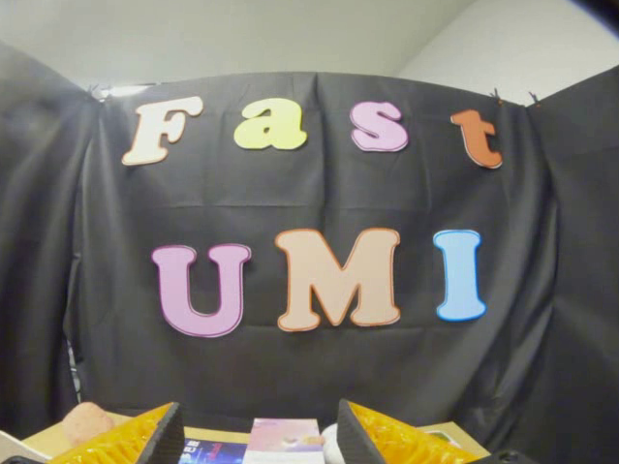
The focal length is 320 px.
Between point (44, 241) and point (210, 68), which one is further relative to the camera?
point (210, 68)

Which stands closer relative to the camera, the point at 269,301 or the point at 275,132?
the point at 269,301

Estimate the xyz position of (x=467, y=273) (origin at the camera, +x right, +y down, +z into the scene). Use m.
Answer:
(0.497, 0.127, 0.902)

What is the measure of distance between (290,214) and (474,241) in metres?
0.592

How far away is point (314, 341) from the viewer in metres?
0.853

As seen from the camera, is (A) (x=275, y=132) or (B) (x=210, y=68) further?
(B) (x=210, y=68)

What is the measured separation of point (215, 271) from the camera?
2.962 feet

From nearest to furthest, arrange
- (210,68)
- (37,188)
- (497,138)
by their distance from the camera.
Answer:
(37,188)
(497,138)
(210,68)

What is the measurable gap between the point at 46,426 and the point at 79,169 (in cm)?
110.5

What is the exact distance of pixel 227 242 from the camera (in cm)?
92.3

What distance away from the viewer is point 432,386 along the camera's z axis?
800mm

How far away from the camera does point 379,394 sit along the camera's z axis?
0.808 m

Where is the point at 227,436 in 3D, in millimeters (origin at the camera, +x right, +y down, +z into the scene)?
(-198, 592, 629)

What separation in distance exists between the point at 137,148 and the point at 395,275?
1017 millimetres

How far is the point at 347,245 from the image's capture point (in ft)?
3.026

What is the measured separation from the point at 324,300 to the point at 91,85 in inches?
54.51

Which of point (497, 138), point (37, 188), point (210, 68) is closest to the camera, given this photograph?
point (37, 188)

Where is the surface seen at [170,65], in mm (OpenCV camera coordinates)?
(-624, -983, 1256)

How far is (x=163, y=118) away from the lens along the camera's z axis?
1.047 metres

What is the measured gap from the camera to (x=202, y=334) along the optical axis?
85.6 cm

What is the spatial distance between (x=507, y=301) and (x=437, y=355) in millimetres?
303

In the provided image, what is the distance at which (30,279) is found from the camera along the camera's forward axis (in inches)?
28.36

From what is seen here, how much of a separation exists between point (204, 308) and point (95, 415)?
18.85 inches
